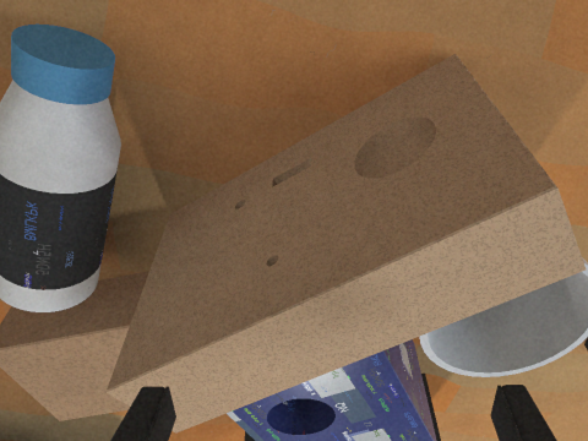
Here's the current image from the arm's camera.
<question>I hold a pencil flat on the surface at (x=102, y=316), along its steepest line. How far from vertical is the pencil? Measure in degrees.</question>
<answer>0°</answer>
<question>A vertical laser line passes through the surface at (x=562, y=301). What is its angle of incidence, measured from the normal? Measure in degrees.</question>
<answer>82°</answer>
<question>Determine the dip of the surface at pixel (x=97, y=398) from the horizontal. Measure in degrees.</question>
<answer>0°</answer>
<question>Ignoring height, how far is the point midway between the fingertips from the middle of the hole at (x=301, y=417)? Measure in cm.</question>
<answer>11 cm</answer>
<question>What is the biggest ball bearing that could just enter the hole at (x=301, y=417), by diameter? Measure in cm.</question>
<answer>3 cm</answer>
